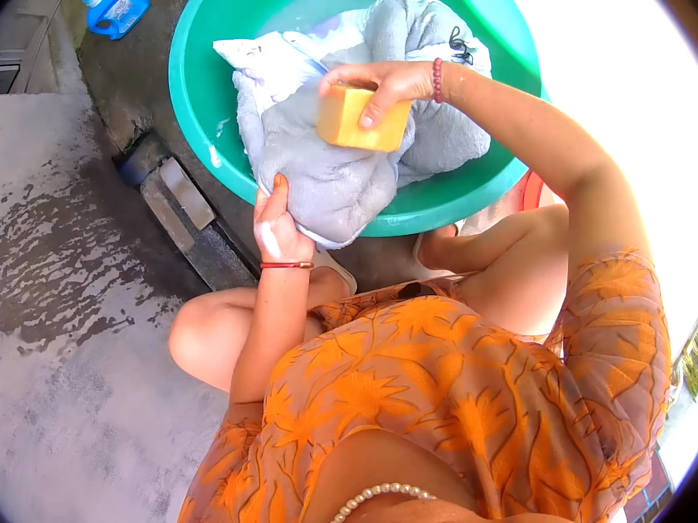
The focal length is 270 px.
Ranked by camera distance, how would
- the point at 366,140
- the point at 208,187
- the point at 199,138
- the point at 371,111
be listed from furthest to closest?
the point at 208,187
the point at 199,138
the point at 366,140
the point at 371,111

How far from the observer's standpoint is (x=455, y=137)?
402 mm

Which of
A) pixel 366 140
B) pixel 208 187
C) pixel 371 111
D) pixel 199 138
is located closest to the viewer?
pixel 371 111

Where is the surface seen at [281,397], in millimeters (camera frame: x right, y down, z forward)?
(-59, 123, 215)

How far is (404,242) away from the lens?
0.708 meters

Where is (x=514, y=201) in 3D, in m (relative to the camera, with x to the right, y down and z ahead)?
(0.472, -0.170, 0.648)

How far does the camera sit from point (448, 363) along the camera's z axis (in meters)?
0.176

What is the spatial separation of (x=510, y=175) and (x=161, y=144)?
0.916m

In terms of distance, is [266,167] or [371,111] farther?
[266,167]

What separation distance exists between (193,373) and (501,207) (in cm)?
80.3

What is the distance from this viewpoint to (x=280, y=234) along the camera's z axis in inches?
11.91

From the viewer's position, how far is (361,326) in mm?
262

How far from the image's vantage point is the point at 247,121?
401 millimetres

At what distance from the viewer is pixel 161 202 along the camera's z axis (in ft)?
2.079

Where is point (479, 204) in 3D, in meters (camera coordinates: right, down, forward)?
(0.235, -0.102, 0.434)

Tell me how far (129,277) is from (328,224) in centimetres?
51.8

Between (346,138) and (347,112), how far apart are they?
3.3 cm

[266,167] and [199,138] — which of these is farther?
[199,138]

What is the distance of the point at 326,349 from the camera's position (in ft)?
0.815

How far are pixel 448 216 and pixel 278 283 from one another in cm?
31.2

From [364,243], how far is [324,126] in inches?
16.28

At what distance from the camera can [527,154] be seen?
0.213m
